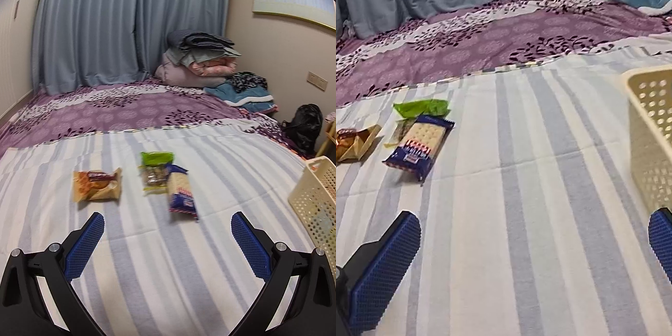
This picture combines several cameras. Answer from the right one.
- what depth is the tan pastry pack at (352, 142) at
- 16.5 inches.
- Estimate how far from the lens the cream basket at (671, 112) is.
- 10.0 inches.
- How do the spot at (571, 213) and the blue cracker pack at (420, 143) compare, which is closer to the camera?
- The spot at (571, 213).
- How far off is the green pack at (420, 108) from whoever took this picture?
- 16.9 inches.
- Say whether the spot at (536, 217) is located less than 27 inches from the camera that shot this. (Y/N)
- Y.
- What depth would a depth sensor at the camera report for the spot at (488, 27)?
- 40.9 inches.
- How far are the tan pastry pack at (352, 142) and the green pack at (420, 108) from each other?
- 5.1 inches.
